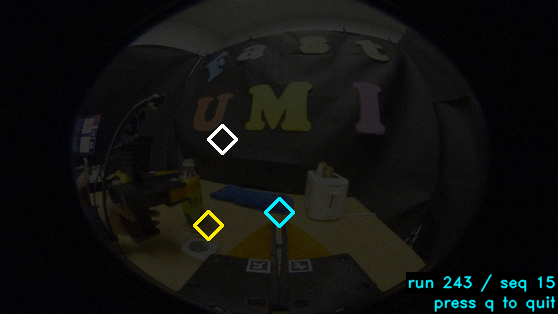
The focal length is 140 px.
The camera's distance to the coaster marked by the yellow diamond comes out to 32.4 cm.
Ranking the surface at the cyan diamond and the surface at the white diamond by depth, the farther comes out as the surface at the white diamond.
